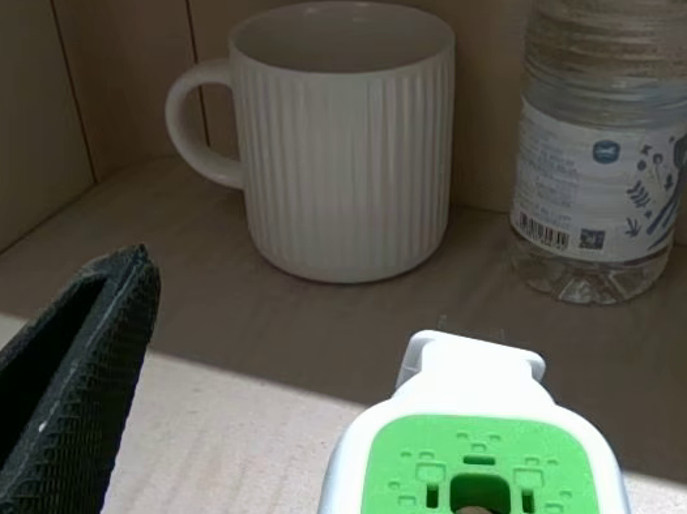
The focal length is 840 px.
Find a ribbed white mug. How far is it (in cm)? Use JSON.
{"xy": [374, 163], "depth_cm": 33.0}
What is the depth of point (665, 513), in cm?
26.2
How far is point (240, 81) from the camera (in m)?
0.327
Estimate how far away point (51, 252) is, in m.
0.388
